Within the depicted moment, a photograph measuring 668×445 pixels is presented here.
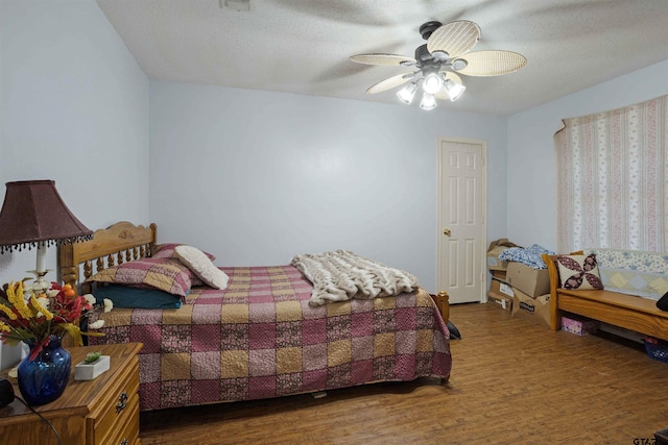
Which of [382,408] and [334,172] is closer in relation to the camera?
[382,408]

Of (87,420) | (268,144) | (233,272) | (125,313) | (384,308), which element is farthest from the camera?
(268,144)

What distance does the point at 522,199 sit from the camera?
4.34 meters

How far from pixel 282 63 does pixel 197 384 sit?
8.69ft

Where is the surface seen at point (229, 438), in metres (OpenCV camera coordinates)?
(-0.58, 1.19, 1.73)

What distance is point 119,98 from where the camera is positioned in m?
2.49

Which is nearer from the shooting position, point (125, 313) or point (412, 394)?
point (125, 313)

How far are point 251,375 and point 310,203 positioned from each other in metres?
2.21

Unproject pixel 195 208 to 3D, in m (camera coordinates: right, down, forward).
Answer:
(-1.51, -0.15, 3.43)

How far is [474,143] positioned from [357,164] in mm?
1746

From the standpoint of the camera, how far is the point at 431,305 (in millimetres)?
2217

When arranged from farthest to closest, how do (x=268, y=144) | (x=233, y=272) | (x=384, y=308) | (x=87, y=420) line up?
(x=268, y=144) > (x=233, y=272) > (x=384, y=308) > (x=87, y=420)

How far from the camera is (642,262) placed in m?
2.97

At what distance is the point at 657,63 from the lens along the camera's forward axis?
289 centimetres

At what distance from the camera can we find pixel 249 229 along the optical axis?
359 centimetres

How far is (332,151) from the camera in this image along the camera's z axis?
3.84 metres

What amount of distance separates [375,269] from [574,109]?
3.19m

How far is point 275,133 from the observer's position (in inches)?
143

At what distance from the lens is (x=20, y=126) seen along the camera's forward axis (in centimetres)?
138

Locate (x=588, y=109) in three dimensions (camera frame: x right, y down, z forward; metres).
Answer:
(2.81, -1.25, 3.49)

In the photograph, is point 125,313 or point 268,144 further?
point 268,144

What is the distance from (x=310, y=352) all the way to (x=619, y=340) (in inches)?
124

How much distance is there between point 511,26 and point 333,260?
235 centimetres
